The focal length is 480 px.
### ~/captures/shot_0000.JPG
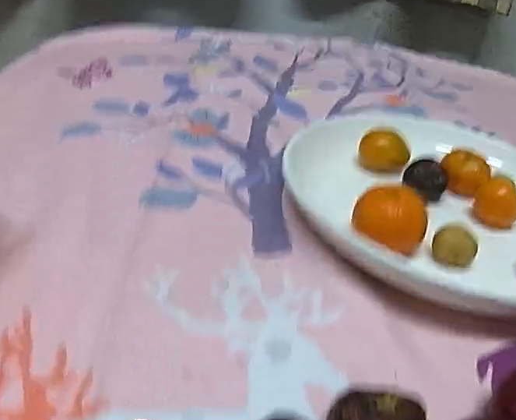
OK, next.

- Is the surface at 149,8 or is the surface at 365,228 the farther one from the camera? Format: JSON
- {"value": "surface at 149,8"}
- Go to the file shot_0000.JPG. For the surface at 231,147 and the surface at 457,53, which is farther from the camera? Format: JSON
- {"value": "surface at 457,53"}
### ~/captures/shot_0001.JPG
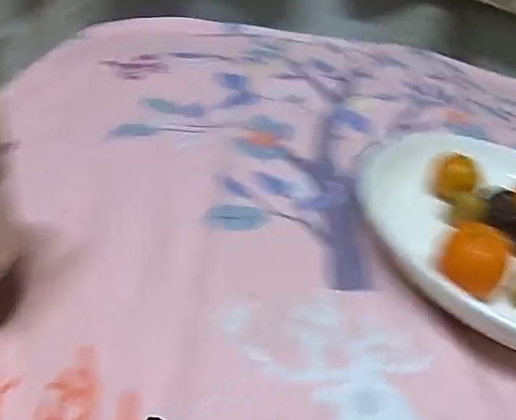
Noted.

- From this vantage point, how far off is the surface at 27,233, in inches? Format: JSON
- {"value_in": 10.8}
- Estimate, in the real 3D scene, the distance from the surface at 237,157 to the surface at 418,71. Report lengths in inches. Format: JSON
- {"value_in": 13.1}
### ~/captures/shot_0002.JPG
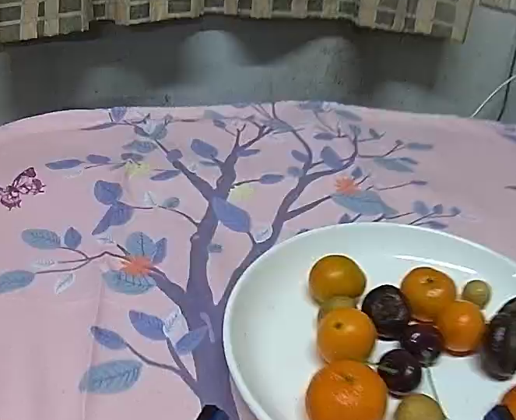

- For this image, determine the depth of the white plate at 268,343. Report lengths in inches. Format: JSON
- {"value_in": 11.9}
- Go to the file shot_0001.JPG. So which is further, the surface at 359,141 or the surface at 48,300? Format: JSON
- {"value": "surface at 359,141"}
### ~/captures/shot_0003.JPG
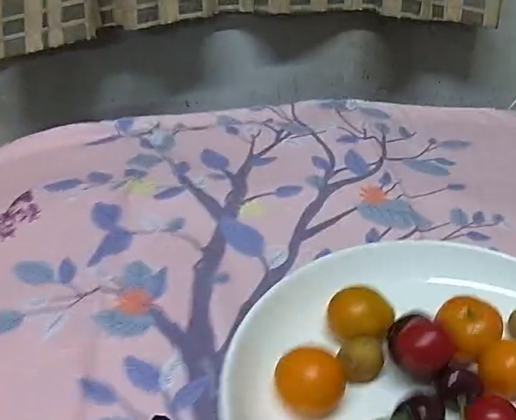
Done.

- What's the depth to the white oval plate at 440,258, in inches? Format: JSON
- {"value_in": 12.6}
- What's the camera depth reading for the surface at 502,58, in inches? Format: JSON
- {"value_in": 39.4}
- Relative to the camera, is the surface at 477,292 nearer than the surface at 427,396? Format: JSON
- {"value": false}
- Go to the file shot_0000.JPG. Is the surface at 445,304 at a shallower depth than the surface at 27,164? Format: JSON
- {"value": true}
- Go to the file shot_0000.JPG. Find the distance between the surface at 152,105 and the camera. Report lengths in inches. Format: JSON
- {"value_in": 17.8}
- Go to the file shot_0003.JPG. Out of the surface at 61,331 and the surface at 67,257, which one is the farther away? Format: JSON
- {"value": "surface at 67,257"}
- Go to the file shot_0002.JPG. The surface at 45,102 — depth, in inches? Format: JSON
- {"value_in": 40.1}
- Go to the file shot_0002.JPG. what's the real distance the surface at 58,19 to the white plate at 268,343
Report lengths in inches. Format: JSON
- {"value_in": 28.8}
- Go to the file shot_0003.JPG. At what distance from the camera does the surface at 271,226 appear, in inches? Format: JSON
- {"value_in": 15.5}
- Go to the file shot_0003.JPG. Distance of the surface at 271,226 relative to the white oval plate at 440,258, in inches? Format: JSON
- {"value_in": 5.5}
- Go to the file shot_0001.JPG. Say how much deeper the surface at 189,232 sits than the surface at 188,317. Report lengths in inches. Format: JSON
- {"value_in": 2.2}
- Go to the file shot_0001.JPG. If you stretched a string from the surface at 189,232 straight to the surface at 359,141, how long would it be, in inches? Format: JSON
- {"value_in": 7.5}
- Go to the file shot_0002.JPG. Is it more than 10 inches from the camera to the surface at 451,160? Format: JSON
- {"value": true}
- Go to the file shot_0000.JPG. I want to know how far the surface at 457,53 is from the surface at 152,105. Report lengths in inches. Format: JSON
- {"value_in": 37.0}
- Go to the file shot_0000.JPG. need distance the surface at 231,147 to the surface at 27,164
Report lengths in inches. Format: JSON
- {"value_in": 6.7}
